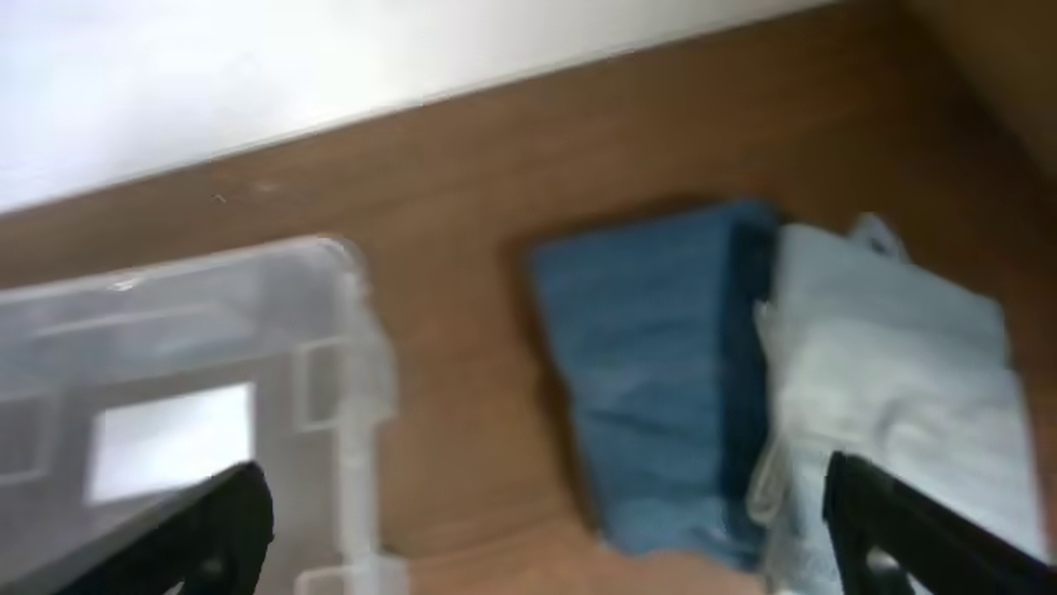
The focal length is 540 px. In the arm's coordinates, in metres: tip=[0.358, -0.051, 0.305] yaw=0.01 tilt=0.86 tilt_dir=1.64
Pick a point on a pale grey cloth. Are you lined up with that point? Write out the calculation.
Pale grey cloth: at (894, 397)
Spot straight below the gripper: (550, 527)
Offset right in the image ≈ 0.213 m
Offset up in the image ≈ 0.073 m
Image right, in the arm's axes = (cos(yaw), sin(yaw)) = (cos(0.01), sin(0.01)) = (1.000, 0.010)
Image up, in the arm's axes = (-sin(yaw), cos(yaw)) = (-0.010, 1.000)
Move = offset right × image right + offset up × image up = 0.213 × (1.000, 0.010) + 0.073 × (-0.010, 1.000) = (0.212, 0.075) m
Target = tip + move = (0.358, -0.051) + (0.212, 0.075) = (0.570, 0.024) m
Distance to move = √(0.212² + 0.075²) = 0.225 m
Lined up (within 0.02 m)? 0.225 ≥ 0.02, so no
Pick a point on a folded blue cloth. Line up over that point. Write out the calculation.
Folded blue cloth: at (651, 380)
Spot straight below the gripper: (550, 527)
Offset right in the image ≈ 0.071 m
Offset up in the image ≈ 0.091 m
Image right, in the arm's axes = (cos(yaw), sin(yaw)) = (cos(0.01), sin(0.01)) = (1.000, 0.010)
Image up, in the arm's axes = (-sin(yaw), cos(yaw)) = (-0.010, 1.000)
Move = offset right × image right + offset up × image up = 0.071 × (1.000, 0.010) + 0.091 × (-0.010, 1.000) = (0.070, 0.092) m
Target = tip + move = (0.358, -0.051) + (0.070, 0.092) = (0.428, 0.041) m
Distance to move = √(0.070² + 0.092²) = 0.116 m
Already lined up (within 0.02 m)? 0.116 ≥ 0.02, so no
